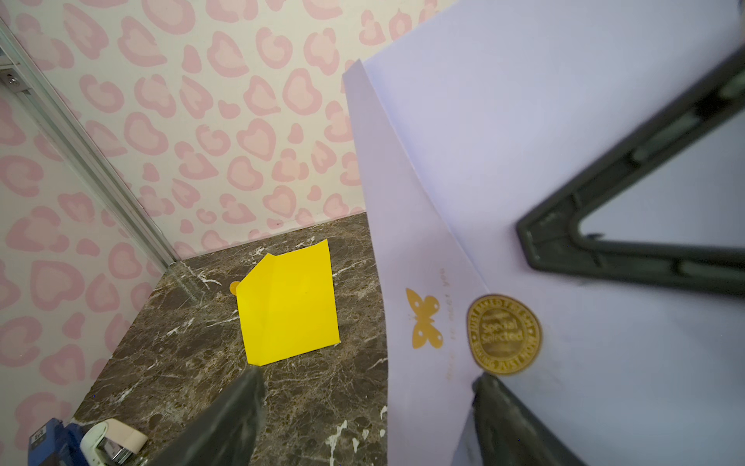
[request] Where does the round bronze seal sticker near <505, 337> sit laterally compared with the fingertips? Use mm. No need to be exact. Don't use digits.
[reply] right forty-one millimetres
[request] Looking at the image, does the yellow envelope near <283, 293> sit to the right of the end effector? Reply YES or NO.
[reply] NO
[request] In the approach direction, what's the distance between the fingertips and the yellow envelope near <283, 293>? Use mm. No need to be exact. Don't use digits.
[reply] two hundred eighty-eight millimetres
